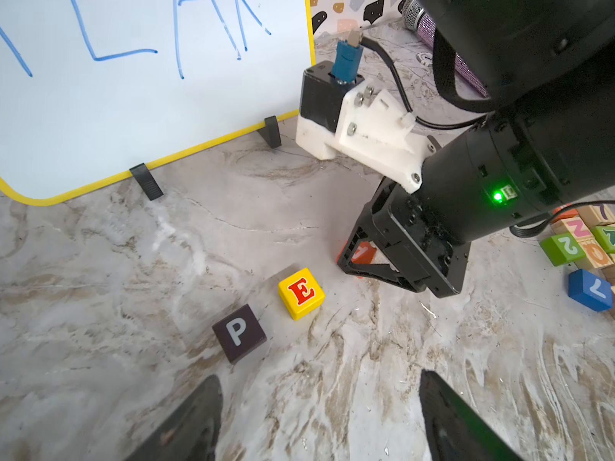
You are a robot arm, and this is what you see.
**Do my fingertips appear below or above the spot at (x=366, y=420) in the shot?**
The fingertips appear above the spot at (x=366, y=420) in the shot.

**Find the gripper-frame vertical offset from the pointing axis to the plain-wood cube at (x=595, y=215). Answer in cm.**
Go 2.9 centimetres down.

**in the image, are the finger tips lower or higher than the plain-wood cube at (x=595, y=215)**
The finger tips are lower in the image.

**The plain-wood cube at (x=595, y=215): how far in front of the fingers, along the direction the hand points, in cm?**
23.1 centimetres forward.

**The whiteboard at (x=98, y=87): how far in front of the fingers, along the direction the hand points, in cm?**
16.8 centimetres forward.

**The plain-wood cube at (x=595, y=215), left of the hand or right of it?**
It's right for the plain-wood cube at (x=595, y=215).

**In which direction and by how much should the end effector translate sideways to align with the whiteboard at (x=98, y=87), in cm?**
17.5 centimetres left, roughly.

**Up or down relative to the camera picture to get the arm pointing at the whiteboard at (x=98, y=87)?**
The gripper should go up.

